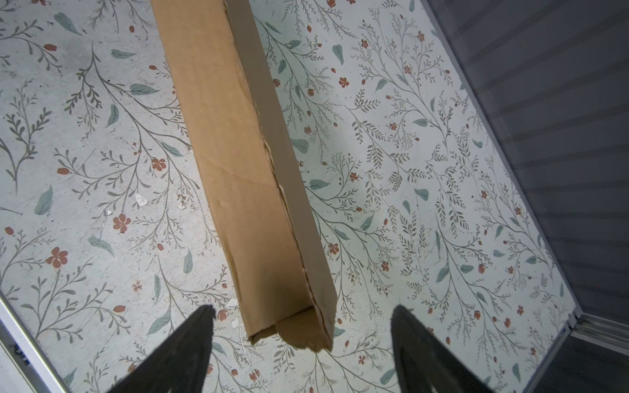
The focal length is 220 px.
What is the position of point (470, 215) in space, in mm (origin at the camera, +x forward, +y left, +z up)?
(402, -305, -42)

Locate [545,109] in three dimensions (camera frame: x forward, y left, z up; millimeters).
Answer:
(387, -426, 133)

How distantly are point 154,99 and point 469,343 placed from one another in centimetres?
59.0

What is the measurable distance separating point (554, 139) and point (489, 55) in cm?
18.2

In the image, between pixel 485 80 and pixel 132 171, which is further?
pixel 485 80

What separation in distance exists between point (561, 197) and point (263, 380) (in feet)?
2.00

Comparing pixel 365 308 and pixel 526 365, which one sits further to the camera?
pixel 526 365

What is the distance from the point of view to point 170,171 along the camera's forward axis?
0.891 feet

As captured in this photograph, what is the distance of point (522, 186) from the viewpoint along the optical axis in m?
0.47

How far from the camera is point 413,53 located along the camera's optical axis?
1.316ft

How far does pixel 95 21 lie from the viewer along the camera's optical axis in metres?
0.26

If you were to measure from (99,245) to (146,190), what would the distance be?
0.07 meters

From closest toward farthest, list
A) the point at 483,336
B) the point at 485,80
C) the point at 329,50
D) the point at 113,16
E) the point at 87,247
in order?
the point at 87,247
the point at 113,16
the point at 329,50
the point at 483,336
the point at 485,80

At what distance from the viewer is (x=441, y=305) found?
0.36 metres

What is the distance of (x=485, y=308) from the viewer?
1.282 feet

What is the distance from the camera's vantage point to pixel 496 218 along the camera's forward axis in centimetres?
42.0

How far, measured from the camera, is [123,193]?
0.26m

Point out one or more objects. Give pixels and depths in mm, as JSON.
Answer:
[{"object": "paper box", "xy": [238, 170], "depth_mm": 118}, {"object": "tabletop", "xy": [409, 170], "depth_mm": 374}]
